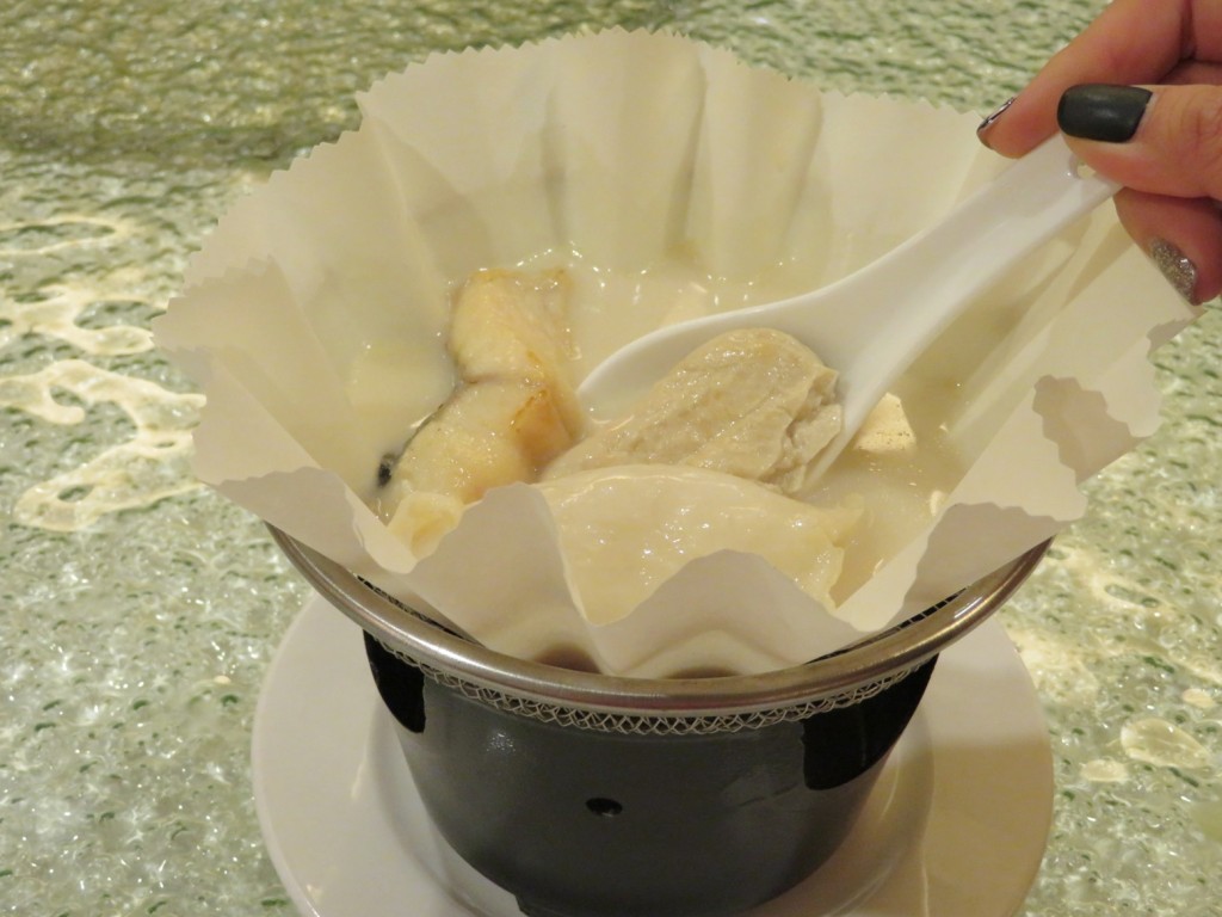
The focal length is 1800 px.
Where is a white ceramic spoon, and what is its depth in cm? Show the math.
Location: (886, 293)
Opposite edges: (586, 402), (1114, 186)
Size in the image = √((1114 - 586)² + (402 - 186)²) = 570 px
Real size ≈ 12.4 cm
Distance = focal length × real size / size in the image = 1800 × 12.4 / 570 = 39.2 cm
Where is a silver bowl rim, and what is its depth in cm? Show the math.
Location: (660, 691)
Opposite edges: (288, 557), (977, 623)
Size in the image = √((977 - 288)² + (623 - 557)²) = 692 px
Real size ≈ 12.0 cm
Distance = focal length × real size / size in the image = 1800 × 12.0 / 692 = 31.2 cm
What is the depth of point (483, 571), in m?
0.305
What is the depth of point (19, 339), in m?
0.524
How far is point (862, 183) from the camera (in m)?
0.435
